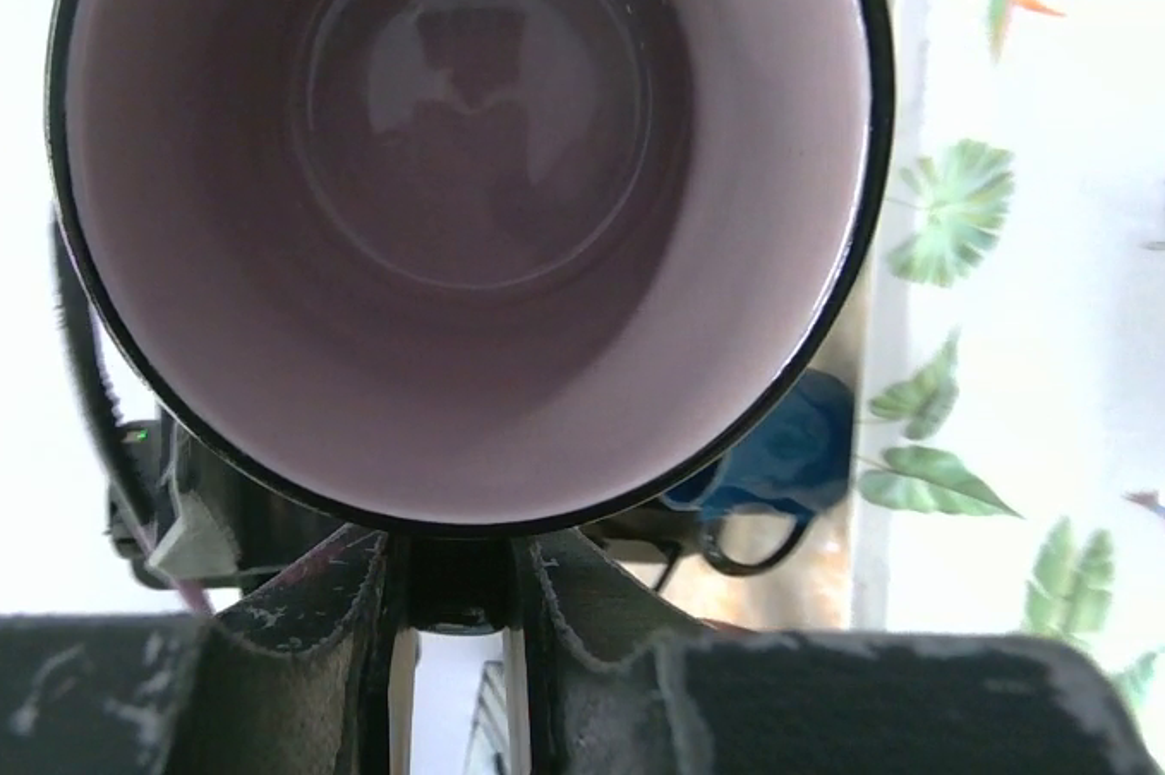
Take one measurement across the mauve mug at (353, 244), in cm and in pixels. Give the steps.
Real size ≈ 9.3 cm
Edges: (67, 244), (865, 244)
Size in pixels = 865 − 67 = 798 px
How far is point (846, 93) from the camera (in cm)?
8.5
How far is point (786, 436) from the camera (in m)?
0.369
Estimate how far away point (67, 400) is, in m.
0.734
